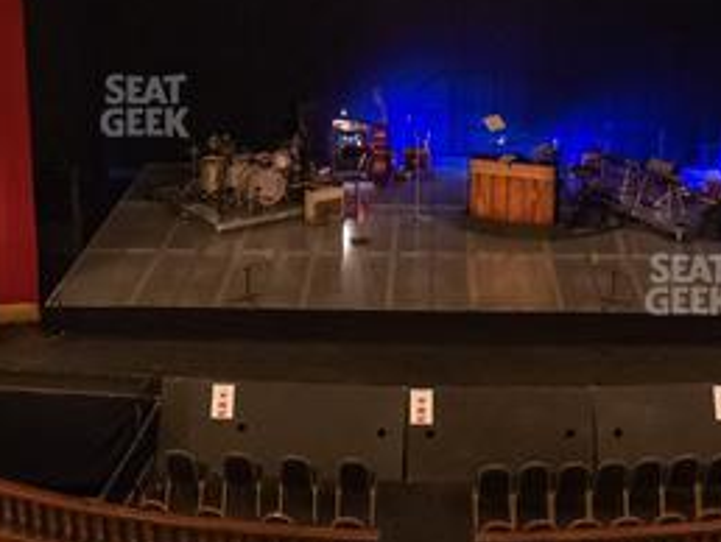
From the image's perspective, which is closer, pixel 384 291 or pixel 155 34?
pixel 384 291

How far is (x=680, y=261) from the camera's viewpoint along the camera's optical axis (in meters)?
11.8

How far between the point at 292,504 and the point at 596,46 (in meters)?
6.43

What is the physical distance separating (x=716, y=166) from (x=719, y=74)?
0.92 metres

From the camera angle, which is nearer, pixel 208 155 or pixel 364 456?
pixel 364 456

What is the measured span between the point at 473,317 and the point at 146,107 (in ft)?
16.7

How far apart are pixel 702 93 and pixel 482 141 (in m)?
2.39

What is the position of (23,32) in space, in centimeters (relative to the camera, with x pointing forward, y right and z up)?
(1062, -263, 187)

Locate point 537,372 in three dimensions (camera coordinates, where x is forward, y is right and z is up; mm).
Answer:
(10313, 1346, -765)

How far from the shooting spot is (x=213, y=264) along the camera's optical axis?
466 inches

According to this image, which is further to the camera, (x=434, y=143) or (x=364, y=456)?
(x=434, y=143)

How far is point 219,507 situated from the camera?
31.8 ft

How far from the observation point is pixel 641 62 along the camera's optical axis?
13.7 meters

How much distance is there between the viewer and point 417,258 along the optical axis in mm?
11833

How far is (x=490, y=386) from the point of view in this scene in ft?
32.9

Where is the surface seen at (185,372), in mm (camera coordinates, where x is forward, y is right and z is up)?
(10371, -1305, -755)

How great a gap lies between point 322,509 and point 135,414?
162 centimetres

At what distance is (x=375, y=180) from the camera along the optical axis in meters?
13.8

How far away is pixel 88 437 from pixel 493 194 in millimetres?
4418

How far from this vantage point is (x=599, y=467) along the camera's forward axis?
379 inches

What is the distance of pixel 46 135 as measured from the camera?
1133 centimetres
